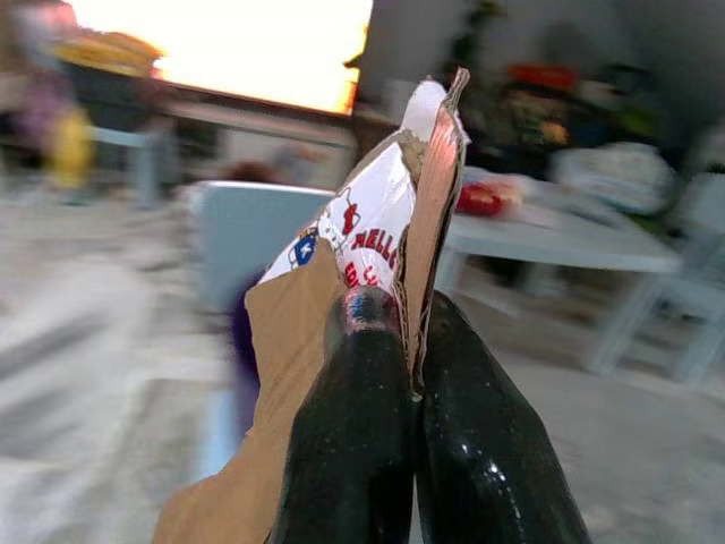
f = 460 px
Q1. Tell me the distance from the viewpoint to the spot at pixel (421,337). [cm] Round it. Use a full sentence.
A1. The z-distance from the camera to the spot at pixel (421,337) is 7 cm.

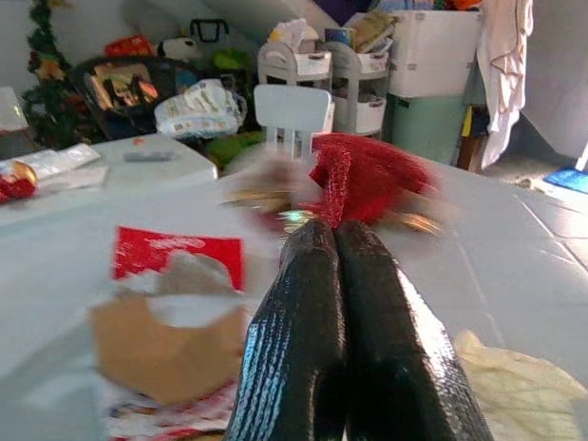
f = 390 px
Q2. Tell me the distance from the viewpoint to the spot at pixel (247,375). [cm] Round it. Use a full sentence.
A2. The z-distance from the camera to the spot at pixel (247,375) is 6 cm.

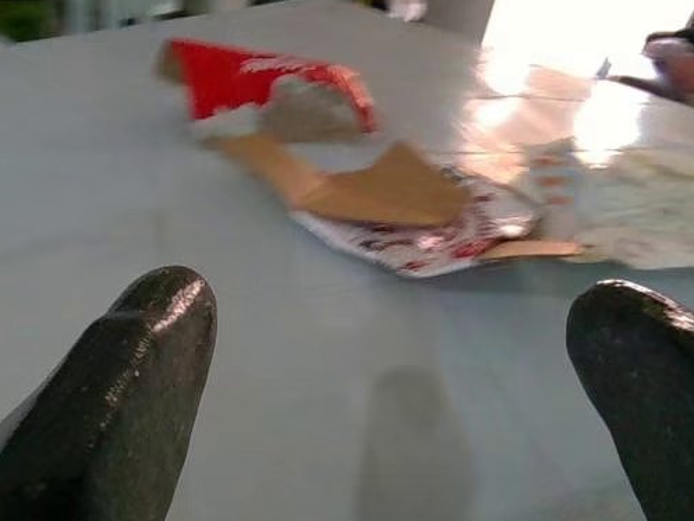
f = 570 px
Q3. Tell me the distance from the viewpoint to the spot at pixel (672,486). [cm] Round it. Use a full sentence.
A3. The z-distance from the camera to the spot at pixel (672,486) is 7 cm.

